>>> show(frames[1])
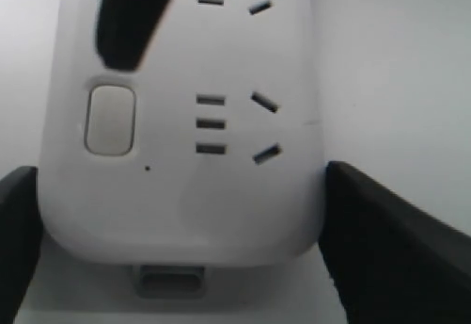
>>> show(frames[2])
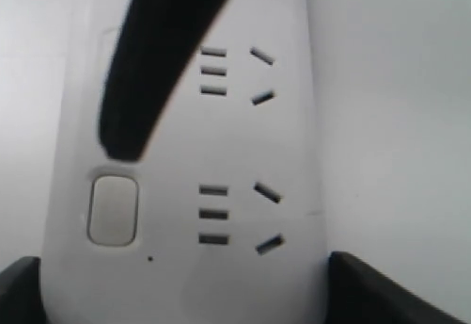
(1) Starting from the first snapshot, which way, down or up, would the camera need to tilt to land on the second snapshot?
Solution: Up
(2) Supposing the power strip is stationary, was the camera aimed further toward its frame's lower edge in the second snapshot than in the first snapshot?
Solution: No
